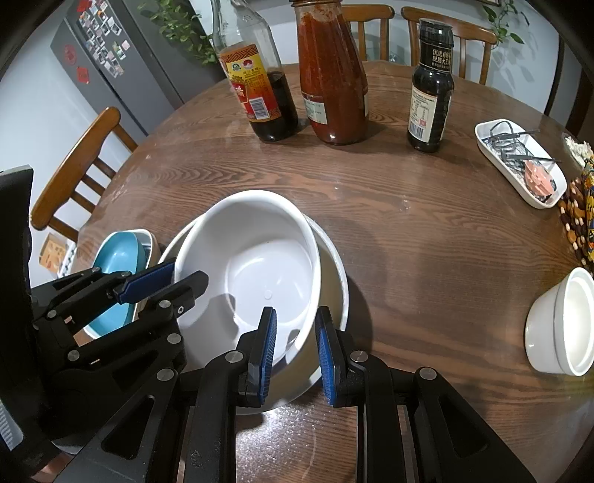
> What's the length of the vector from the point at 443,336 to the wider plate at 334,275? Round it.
4 inches
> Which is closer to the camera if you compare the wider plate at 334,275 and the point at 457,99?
the wider plate at 334,275
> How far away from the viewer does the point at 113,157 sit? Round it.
50 inches
